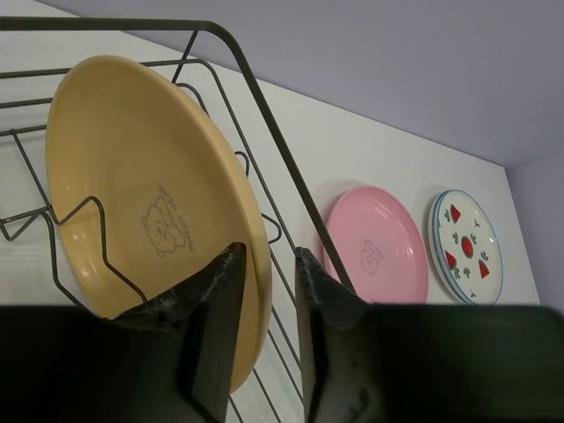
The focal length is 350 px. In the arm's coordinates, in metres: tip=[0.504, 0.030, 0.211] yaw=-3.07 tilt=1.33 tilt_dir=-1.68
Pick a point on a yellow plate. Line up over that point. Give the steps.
Yellow plate: pixel (132, 144)
Going straight down, the gripper lands at: (268, 253)
Gap right in the picture ≈ -0.052 m
Gap up in the picture ≈ 0.072 m
Picture right, in the arm's axes = (cos(yaw), sin(yaw)) = (cos(-3.07), sin(-3.07)) = (-0.997, -0.072)
Picture up, in the arm's axes = (-sin(yaw), cos(yaw)) = (0.072, -0.997)
Move = gap right × picture right + gap up × picture up = -0.052 × (-0.997, -0.072) + 0.072 × (0.072, -0.997) = (0.057, -0.068) m
Goal = tip + move = (0.504, 0.030) + (0.057, -0.068) = (0.561, -0.038) m
Distance to move = √(0.057² + (-0.068)²) = 0.089 m
Lined up to begin with (within 0.02 m)? 0.089 ≥ 0.02, so no
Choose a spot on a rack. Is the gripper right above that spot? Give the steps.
Rack: pixel (24, 219)
Going straight down, the gripper lands at: (268, 253)
Gap right in the picture ≈ -0.101 m
Gap up in the picture ≈ 0.050 m
Picture right, in the arm's axes = (cos(yaw), sin(yaw)) = (cos(-3.07), sin(-3.07)) = (-0.997, -0.072)
Picture up, in the arm's axes = (-sin(yaw), cos(yaw)) = (0.072, -0.997)
Move = gap right × picture right + gap up × picture up = -0.101 × (-0.997, -0.072) + 0.050 × (0.072, -0.997) = (0.104, -0.043) m
Goal = tip + move = (0.504, 0.030) + (0.104, -0.043) = (0.608, -0.013) m
Distance to move = √(0.104² + (-0.043)²) = 0.113 m
Lined up (within 0.02 m)? 0.113 ≥ 0.02, so no
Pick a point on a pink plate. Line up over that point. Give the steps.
Pink plate: pixel (374, 233)
Going straight down, the gripper lands at: (268, 253)
Gap right in the picture ≈ 0.290 m
Gap up in the picture ≈ 0.119 m
Picture right, in the arm's axes = (cos(yaw), sin(yaw)) = (cos(-3.07), sin(-3.07)) = (-0.997, -0.072)
Picture up, in the arm's axes = (-sin(yaw), cos(yaw)) = (0.072, -0.997)
Move = gap right × picture right + gap up × picture up = 0.290 × (-0.997, -0.072) + 0.119 × (0.072, -0.997) = (-0.281, -0.140) m
Goal = tip + move = (0.504, 0.030) + (-0.281, -0.140) = (0.223, -0.110) m
Distance to move = √((-0.281)² + (-0.140)²) = 0.314 m
Lined up to begin with (within 0.02 m)? 0.314 ≥ 0.02, so no
